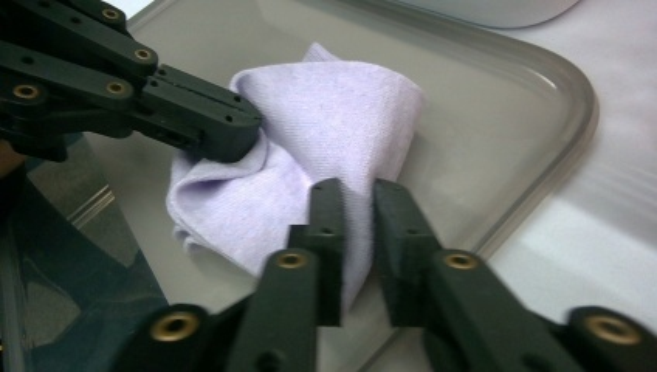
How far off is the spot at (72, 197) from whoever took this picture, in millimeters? Around 179mm.
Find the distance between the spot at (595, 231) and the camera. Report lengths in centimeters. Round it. Around 10cm.
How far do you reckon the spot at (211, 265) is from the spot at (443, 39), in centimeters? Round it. Around 15cm.
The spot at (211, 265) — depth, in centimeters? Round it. Around 13cm.
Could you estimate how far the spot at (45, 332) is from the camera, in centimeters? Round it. Around 14cm.
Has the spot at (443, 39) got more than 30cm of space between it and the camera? Nope.
